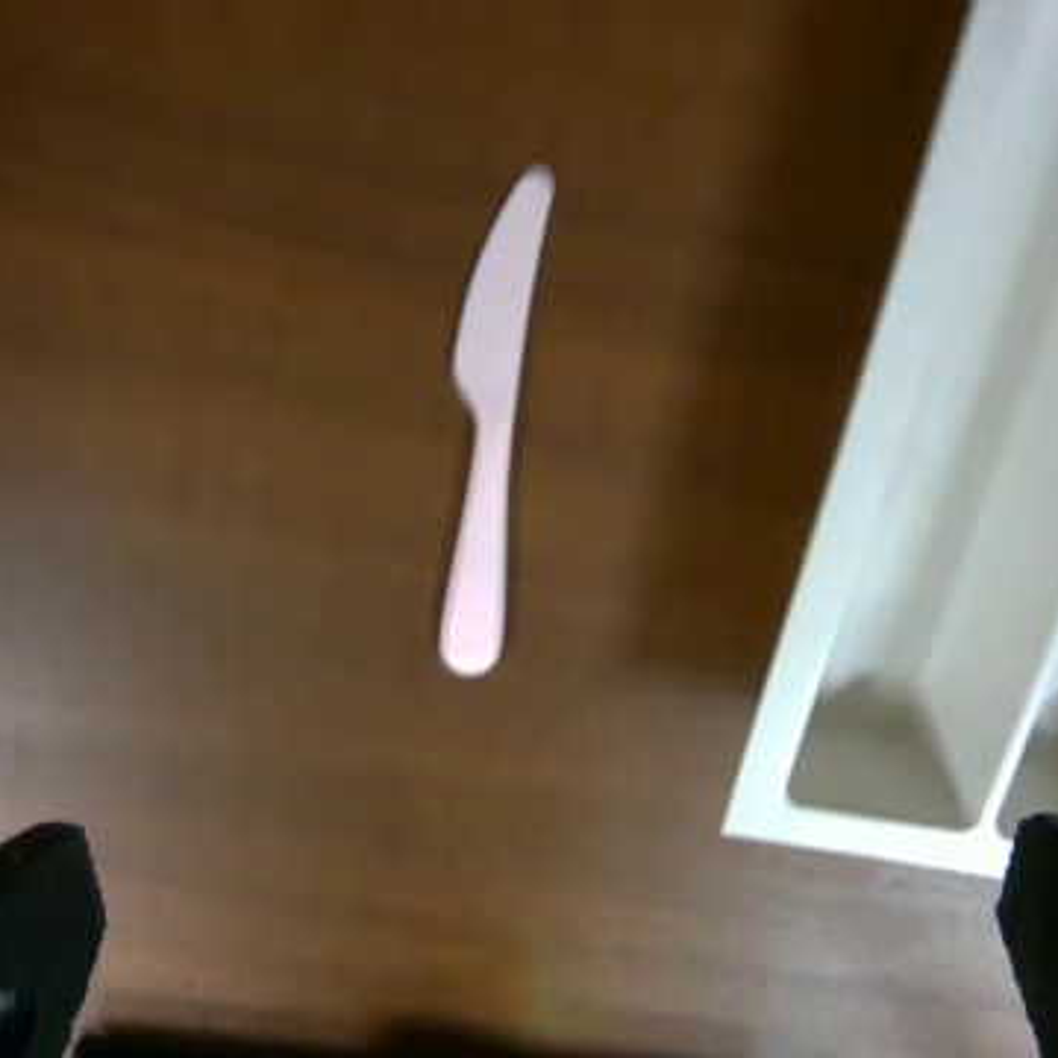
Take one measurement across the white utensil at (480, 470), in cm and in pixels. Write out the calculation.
Actual size ≈ 16.9 cm
Endpoints: (457, 671), (513, 189)
Size in pixels = sqrt((513 - 457)^2 + (671 - 189)^2) = 485 px
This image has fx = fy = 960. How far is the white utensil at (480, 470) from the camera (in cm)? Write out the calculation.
Depth = focal length * actual size / size in pixels = 960 * 16.9 / 485 = 33.5 cm
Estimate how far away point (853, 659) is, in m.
0.361
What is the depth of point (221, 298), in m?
0.312
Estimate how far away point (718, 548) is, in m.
0.347
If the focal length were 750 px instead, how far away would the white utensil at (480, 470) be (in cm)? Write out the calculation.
Depth = focal length * actual size / size in pixels = 750 * 16.9 / 485 = 26.1 cm
